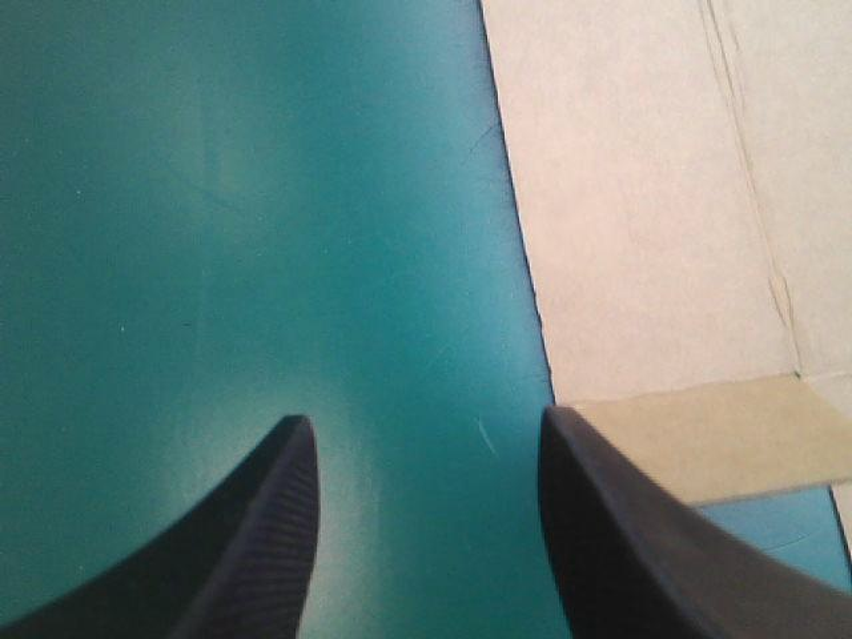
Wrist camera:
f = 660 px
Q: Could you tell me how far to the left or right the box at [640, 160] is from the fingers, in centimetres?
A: 9.9 cm right, roughly.
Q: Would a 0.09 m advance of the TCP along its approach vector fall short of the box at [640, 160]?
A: yes
